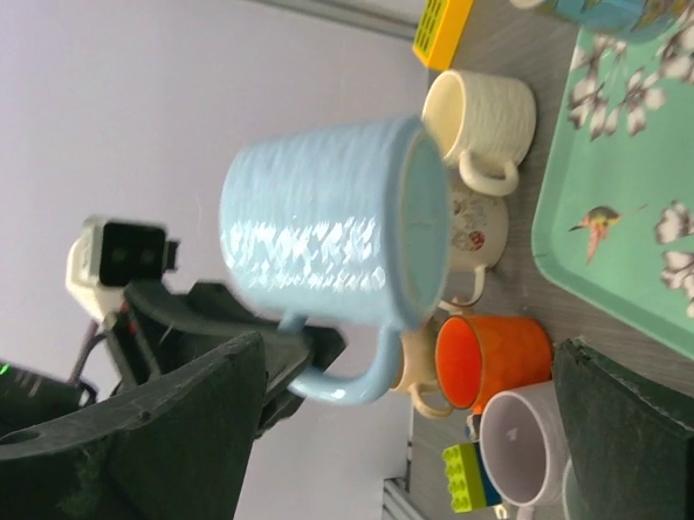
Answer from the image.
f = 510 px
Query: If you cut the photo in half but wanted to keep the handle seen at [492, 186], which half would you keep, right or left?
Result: right
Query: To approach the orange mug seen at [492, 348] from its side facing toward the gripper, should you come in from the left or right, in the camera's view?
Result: left
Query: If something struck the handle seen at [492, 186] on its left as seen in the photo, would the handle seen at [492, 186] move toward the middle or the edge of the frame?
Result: the edge
